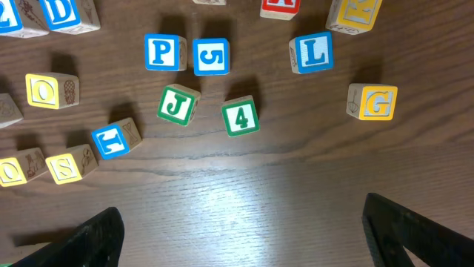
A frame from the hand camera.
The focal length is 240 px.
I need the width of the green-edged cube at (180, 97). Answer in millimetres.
32 millimetres
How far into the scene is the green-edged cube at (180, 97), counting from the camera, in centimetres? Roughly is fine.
22 centimetres
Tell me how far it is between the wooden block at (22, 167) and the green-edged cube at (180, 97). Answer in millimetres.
186 millimetres
